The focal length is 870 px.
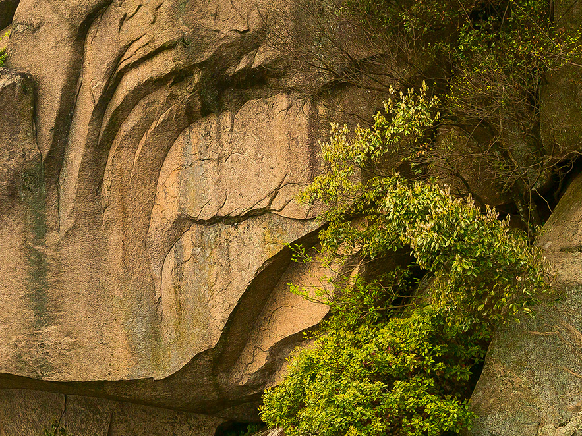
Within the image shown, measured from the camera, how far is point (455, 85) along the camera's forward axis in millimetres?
13134

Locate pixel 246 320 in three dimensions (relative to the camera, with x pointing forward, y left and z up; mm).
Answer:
(14853, 777, -1722)

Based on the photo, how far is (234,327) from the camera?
1475 centimetres

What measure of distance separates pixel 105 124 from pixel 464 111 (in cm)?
643

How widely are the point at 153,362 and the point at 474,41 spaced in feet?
24.2

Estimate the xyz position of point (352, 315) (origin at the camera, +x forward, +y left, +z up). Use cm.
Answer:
(1329, -89, -143)

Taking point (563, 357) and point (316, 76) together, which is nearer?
point (563, 357)

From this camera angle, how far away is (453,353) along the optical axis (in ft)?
40.4

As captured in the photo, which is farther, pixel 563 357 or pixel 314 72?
pixel 314 72

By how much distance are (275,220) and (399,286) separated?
2287mm

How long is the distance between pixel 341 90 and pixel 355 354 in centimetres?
459

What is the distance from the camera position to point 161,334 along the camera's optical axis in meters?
15.0

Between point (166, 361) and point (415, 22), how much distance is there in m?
6.88

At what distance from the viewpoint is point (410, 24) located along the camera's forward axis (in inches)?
520

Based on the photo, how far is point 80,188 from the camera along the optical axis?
607 inches

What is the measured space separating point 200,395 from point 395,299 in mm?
3958

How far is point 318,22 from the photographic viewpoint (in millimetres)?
14431

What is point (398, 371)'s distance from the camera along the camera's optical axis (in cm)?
1185

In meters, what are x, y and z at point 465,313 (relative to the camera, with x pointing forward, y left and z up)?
(11.73, -2.21, -1.22)

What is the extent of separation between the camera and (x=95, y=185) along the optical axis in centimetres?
1553

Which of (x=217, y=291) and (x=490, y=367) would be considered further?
(x=217, y=291)
